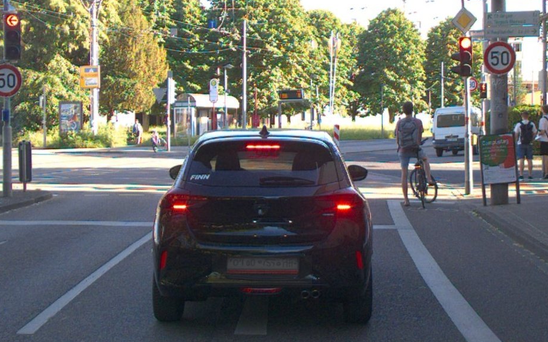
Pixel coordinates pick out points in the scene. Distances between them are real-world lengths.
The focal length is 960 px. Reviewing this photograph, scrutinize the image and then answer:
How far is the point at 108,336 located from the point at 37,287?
213 centimetres

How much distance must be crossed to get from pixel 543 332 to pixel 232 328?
7.64ft

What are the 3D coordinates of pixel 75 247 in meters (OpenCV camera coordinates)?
(-2.43, 0.89, 11.86)

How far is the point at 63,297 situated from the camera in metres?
8.39

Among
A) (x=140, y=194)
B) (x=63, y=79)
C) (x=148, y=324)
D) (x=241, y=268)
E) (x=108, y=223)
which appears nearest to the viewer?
(x=241, y=268)

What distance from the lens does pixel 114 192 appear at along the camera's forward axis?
20.4 m

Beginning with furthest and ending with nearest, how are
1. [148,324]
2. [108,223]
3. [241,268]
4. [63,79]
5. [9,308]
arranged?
[63,79]
[108,223]
[9,308]
[148,324]
[241,268]

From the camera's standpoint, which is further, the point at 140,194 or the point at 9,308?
the point at 140,194

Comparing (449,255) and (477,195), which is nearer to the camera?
(449,255)

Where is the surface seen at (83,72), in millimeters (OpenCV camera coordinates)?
(-11134, -5501, 56006)

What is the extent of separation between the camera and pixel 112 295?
8.48 meters

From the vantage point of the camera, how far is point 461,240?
12.5 metres

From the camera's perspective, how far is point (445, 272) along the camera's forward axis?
978 cm

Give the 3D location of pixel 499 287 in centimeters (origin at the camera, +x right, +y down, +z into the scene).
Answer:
(210, 104, 890)

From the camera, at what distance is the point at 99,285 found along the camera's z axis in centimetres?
902

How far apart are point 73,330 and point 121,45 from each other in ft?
196

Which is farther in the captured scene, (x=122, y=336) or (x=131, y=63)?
(x=131, y=63)

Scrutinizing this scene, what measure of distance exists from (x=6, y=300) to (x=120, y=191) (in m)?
12.5

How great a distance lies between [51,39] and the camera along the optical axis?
194ft

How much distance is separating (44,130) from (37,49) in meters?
5.55

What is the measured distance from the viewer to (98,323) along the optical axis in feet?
24.2

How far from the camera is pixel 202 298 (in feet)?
24.3

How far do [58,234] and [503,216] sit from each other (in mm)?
6593
